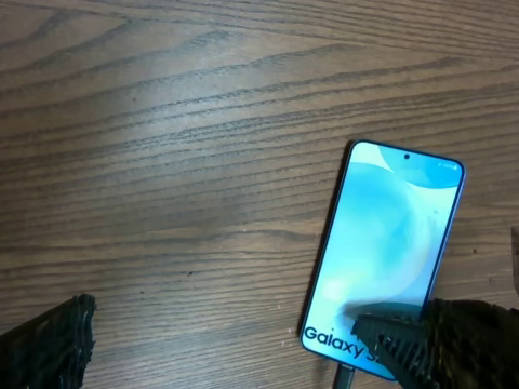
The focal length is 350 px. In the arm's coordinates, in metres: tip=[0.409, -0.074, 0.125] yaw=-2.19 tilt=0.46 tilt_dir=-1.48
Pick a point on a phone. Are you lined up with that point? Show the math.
Phone: at (400, 184)
Where the gripper would land: (185, 216)
Error right in the picture ~ 0.146 m
Error up in the picture ~ 0.018 m
Picture right, in the arm's axes = (cos(yaw), sin(yaw)) = (cos(-2.19), sin(-2.19)) = (-0.580, -0.814)
Picture up, in the arm's axes = (-sin(yaw), cos(yaw)) = (0.814, -0.580)
Move = error right * picture right + error up * picture up = 0.146 * (-0.580, -0.814) + 0.018 * (0.814, -0.580) = (-0.070, -0.129) m
Target = tip + move = (0.409, -0.074) + (-0.070, -0.129) = (0.339, -0.203) m
Length of the move = sqrt((-0.070)**2 + (-0.129)**2) = 0.147 m
Lined up (within 0.02 m)? 0.147 >= 0.02, so no
